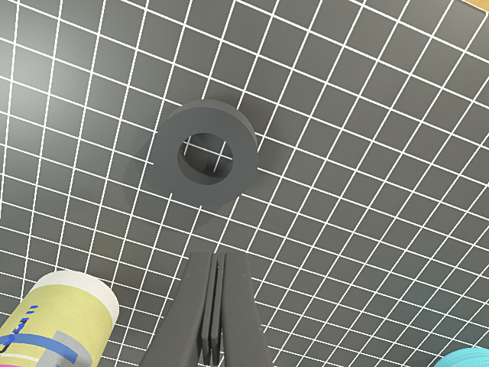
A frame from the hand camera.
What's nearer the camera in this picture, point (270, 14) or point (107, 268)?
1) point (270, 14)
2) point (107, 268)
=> 1)
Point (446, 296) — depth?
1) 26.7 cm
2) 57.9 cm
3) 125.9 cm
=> 1)
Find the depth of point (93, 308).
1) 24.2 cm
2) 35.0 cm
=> 1)
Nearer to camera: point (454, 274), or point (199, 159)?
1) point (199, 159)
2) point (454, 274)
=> 1)
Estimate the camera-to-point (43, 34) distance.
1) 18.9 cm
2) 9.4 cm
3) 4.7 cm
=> 1)
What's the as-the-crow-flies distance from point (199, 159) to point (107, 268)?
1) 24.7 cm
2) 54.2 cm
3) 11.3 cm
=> 3)
